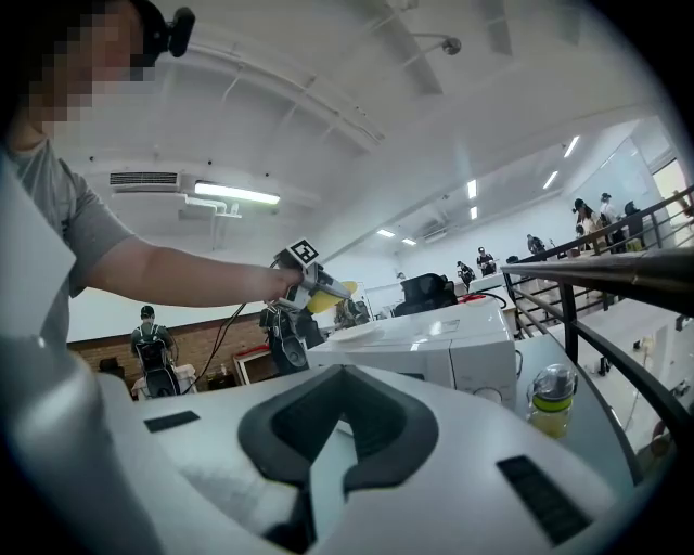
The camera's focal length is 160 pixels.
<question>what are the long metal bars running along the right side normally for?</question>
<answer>keeping people from falling</answer>
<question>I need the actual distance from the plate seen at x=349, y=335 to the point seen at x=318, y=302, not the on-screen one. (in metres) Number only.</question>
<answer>0.1</answer>
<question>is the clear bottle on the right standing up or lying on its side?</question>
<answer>standing upright</answer>
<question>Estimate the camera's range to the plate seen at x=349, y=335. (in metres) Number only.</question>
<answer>0.4</answer>
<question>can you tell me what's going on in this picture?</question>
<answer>someone in a grey t-shirt is holding a gripper with a yellow object over a white appliance, in a big white room with other people working in the background.</answer>
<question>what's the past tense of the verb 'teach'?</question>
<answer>taught</answer>
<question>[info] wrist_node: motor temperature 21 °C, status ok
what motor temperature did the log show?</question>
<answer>the log showed a motor temperature of 21 °c.</answer>
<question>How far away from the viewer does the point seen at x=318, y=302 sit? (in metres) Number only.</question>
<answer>0.4</answer>
